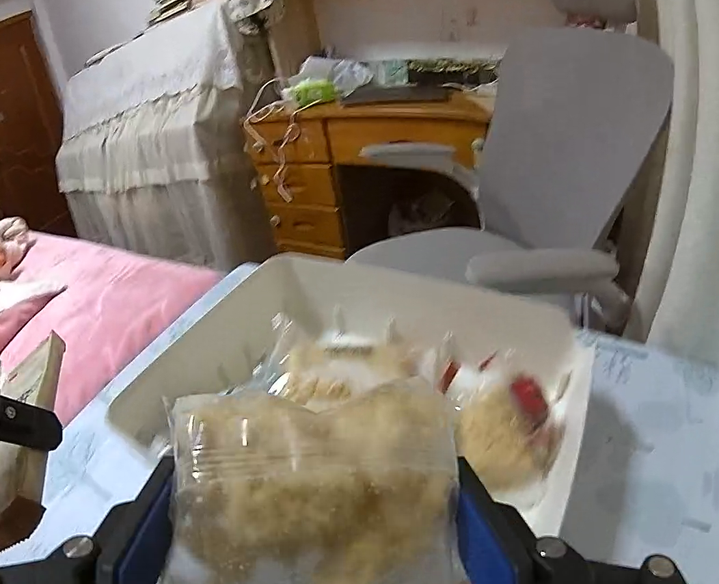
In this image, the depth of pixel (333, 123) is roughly 1.149 metres.
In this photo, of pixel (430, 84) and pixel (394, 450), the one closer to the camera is pixel (394, 450).
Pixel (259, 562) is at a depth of 0.085 metres.
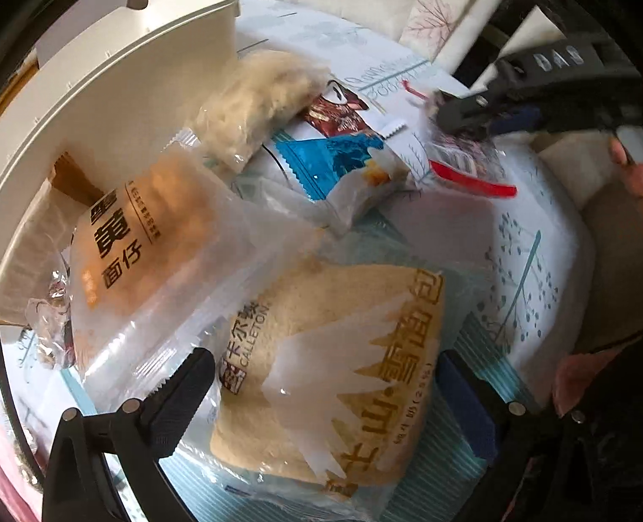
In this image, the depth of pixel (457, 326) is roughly 0.114 metres.
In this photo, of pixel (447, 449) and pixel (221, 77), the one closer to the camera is pixel (447, 449).
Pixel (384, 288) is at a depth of 0.093 metres.
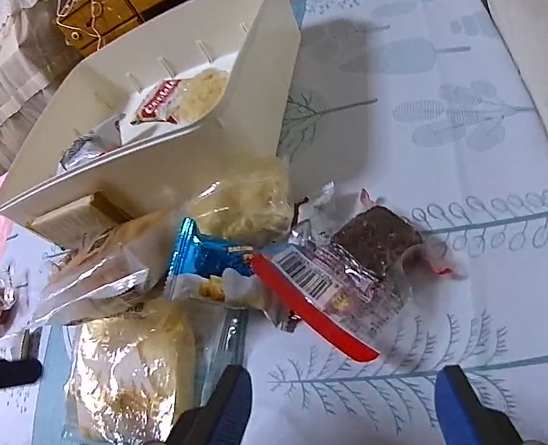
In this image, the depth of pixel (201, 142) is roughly 0.238 metres.
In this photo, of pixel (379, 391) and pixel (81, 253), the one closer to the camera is pixel (379, 391).
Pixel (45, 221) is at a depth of 0.326 metres.
